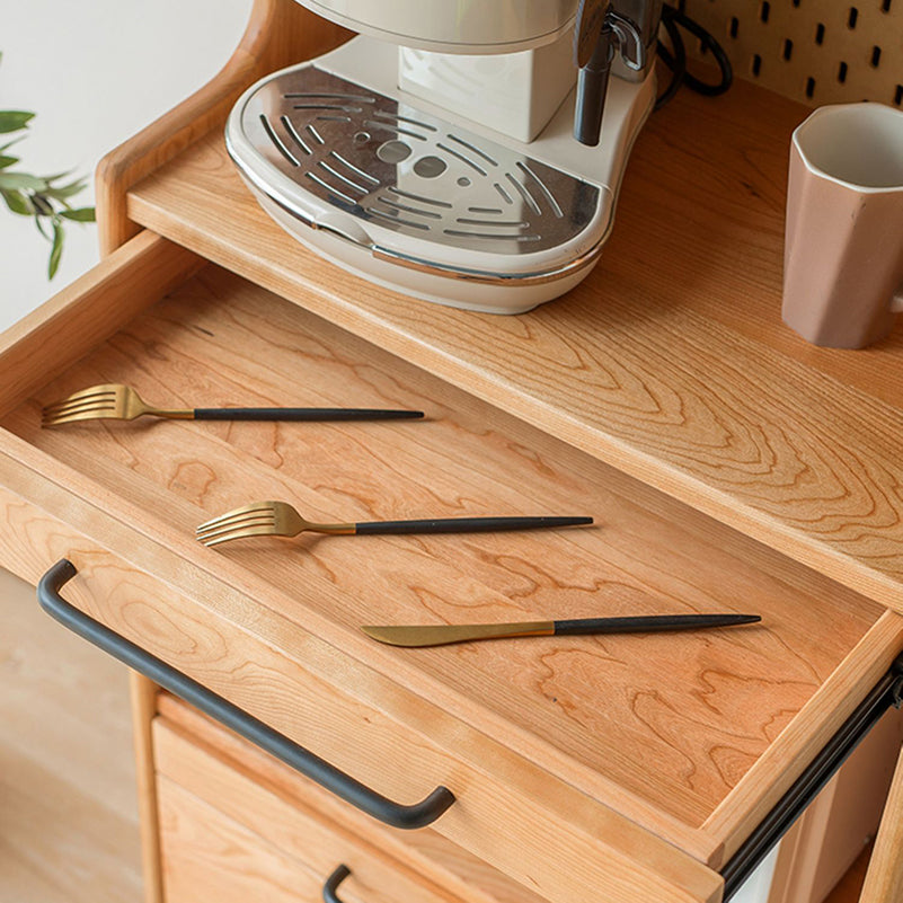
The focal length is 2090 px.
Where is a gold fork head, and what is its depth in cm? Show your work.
Position in the image: (262, 523)
Endpoints: (197, 528), (352, 523)
Apparent span = √((352 − 197)² + (528 − 523)²) = 155 px
True span ≈ 7.8 cm
Distance from the camera = focal length × true span ÷ apparent span = 2090 × 7.8 ÷ 155 = 105.2 cm
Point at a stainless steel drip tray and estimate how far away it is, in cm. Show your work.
Position in the image: (409, 183)
Endpoints: (230, 118), (599, 247)
Apparent span = √((599 − 230)² + (247 − 118)²) = 391 px
True span ≈ 20.6 cm
Distance from the camera = focal length × true span ÷ apparent span = 2090 × 20.6 ÷ 391 = 110.1 cm
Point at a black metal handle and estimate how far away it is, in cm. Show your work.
Position in the image: (233, 714)
Endpoints: (37, 592), (423, 825)
Apparent span = √((423 − 37)² + (825 − 592)²) = 451 px
True span ≈ 21.8 cm
Distance from the camera = focal length × true span ÷ apparent span = 2090 × 21.8 ÷ 451 = 101.0 cm
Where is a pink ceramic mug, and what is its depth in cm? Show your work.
Position in the image: (844, 226)
Endpoints: (838, 347), (851, 104)
Apparent span = √((851 − 838)² + (347 − 104)²) = 243 px
True span ≈ 12.4 cm
Distance from the camera = focal length × true span ÷ apparent span = 2090 × 12.4 ÷ 243 = 106.7 cm
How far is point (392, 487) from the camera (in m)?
1.105
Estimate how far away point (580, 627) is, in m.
1.029
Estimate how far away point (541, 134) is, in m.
1.137
